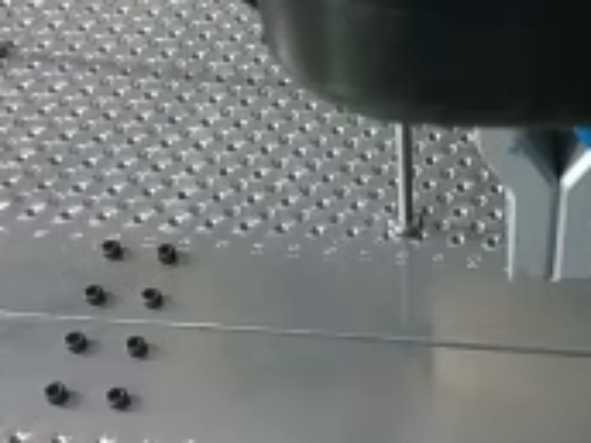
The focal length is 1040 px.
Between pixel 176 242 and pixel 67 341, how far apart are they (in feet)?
0.259

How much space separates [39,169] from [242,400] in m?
0.206

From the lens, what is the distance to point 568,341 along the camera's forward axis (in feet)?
1.733

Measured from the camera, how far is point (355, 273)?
1.877 feet

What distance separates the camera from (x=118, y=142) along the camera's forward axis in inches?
25.77

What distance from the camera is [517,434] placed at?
0.497 meters

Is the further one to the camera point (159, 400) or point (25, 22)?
point (25, 22)

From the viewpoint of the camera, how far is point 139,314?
22.39 inches

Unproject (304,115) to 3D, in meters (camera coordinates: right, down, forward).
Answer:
(0.005, -0.066, 0.656)

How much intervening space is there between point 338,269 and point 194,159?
12.3cm

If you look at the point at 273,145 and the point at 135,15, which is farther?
the point at 135,15

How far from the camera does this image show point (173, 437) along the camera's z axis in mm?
519

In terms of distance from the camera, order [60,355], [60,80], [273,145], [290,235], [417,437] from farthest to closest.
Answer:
1. [60,80]
2. [273,145]
3. [290,235]
4. [60,355]
5. [417,437]

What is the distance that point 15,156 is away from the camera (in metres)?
0.655

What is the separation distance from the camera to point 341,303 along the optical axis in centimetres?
55.9

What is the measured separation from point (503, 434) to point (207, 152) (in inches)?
9.98

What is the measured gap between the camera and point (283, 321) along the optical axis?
556 millimetres

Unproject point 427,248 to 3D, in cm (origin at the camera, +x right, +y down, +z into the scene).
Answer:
(7.3, 1.5, 57.7)

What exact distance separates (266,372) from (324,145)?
6.32 inches

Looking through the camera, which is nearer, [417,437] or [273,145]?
[417,437]

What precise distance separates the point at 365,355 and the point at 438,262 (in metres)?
0.071

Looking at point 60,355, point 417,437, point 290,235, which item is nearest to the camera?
point 417,437

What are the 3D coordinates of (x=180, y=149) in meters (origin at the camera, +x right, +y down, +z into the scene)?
(-0.068, -0.044, 0.647)
